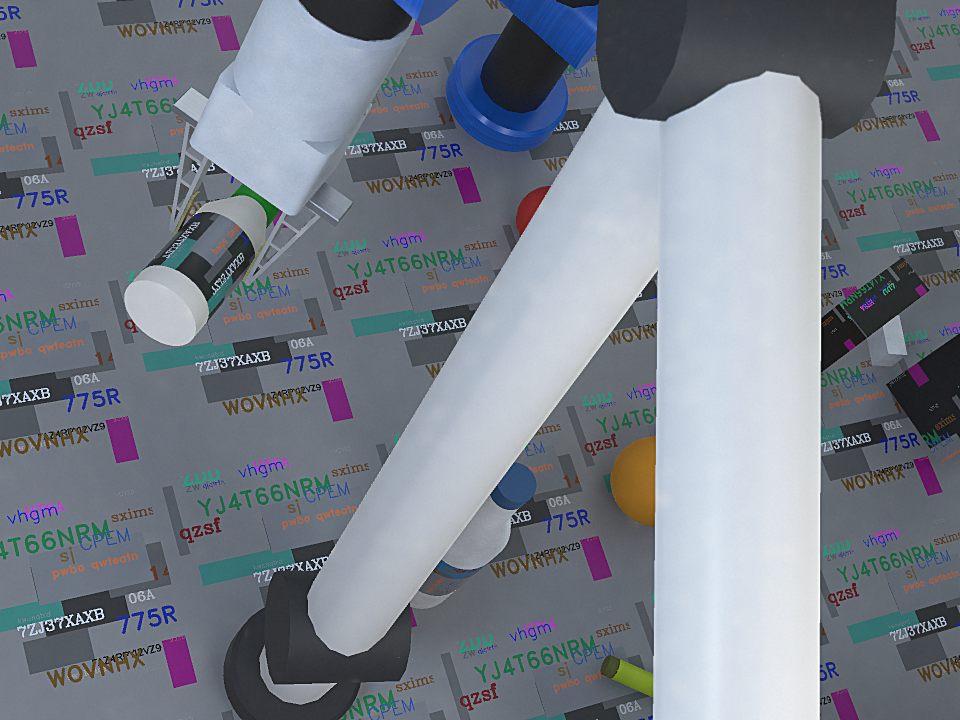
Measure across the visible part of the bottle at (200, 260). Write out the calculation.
Actual size ≈ 4.7 cm
Opposite edges: (173, 237), (233, 290)
Size in pixels = √((233 - 173)² + (290 - 237)²) = 80 px
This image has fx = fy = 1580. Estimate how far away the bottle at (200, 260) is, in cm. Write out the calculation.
Depth = focal length · actual size / size in pixels = 1580 · 4.7 / 80 = 92.8 cm
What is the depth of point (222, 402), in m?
1.322
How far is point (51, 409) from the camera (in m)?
1.270
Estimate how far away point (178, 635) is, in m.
1.232
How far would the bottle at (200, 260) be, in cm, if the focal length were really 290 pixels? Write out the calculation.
Depth = focal length · actual size / size in pixels = 290 · 4.7 / 80 = 17.0 cm
